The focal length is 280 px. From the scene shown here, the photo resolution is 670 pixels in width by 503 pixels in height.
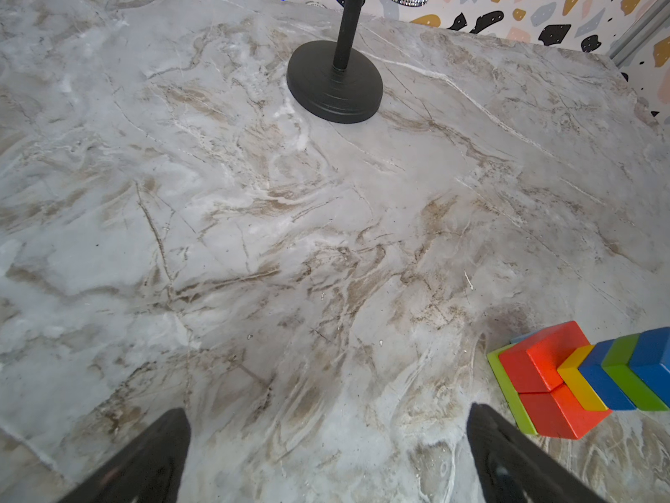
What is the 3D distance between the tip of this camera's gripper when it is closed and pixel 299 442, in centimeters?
11.8

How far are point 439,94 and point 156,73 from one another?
1.116 ft

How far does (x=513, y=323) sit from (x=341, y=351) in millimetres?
169

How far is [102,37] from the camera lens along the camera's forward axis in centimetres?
29.8

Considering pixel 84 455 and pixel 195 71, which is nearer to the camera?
pixel 84 455

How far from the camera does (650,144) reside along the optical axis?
1.534ft

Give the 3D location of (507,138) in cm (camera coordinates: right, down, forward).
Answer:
(22.9, -14.0, 38.7)

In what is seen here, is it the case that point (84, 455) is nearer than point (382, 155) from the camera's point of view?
Yes

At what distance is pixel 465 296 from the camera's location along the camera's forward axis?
0.267 m

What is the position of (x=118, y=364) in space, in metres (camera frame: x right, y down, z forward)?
(-0.143, 0.070, 0.182)

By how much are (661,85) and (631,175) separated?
0.296 metres

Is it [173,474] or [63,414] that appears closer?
[173,474]

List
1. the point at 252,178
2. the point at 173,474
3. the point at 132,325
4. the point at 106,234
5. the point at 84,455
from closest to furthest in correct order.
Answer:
the point at 173,474
the point at 84,455
the point at 132,325
the point at 106,234
the point at 252,178

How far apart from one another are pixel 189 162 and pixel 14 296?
15.1 cm

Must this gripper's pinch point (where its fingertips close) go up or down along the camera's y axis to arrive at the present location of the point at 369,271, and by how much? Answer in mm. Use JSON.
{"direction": "up", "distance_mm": 38}

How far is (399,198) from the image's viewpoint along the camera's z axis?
299 millimetres

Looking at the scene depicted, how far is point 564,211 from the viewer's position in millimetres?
351

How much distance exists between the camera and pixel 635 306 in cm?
31.2

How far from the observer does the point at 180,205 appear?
0.239m

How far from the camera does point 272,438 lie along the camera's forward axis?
0.605ft

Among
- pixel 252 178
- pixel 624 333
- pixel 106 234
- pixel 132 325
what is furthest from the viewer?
pixel 624 333

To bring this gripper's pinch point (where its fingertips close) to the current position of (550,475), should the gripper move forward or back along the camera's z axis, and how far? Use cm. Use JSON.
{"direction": "back", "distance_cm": 3.0}

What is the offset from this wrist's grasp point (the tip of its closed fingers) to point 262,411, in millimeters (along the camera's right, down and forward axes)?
(-48, 48, 98)

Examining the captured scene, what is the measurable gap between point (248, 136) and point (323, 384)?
0.230 m

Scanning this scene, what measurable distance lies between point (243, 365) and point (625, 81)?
784mm

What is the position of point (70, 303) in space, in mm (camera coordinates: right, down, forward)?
(-182, 33, 191)

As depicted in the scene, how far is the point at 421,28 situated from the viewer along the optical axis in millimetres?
456
